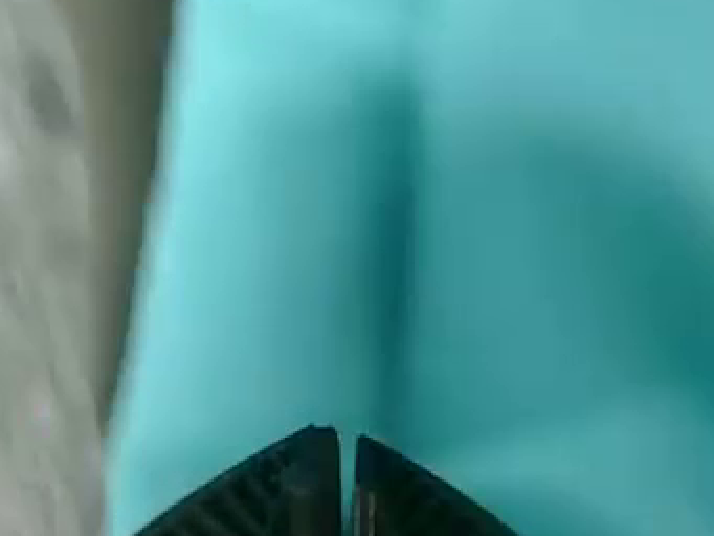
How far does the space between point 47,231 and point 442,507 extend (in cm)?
8.3

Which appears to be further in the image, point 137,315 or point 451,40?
point 137,315

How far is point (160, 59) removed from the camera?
0.470ft

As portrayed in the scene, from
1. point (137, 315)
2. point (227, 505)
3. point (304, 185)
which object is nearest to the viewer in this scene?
point (227, 505)

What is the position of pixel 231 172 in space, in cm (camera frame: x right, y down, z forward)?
(-1.8, -1.4, 13.6)

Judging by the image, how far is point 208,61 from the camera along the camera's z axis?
0.439ft

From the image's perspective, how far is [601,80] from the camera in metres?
0.131

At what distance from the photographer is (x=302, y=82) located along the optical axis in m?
0.133

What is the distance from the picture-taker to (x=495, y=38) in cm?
13.0

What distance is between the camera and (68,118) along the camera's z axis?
0.150 m

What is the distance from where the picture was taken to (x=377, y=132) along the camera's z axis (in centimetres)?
13.5

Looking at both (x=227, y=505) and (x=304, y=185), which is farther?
(x=304, y=185)

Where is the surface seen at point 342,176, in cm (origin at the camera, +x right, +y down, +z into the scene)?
(-0.2, -1.3, 13.6)

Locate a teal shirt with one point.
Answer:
(616, 220)

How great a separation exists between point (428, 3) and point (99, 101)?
54 mm

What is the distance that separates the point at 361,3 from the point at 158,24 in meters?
0.032

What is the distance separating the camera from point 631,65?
5.12 inches

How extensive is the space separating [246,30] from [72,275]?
2.18 inches
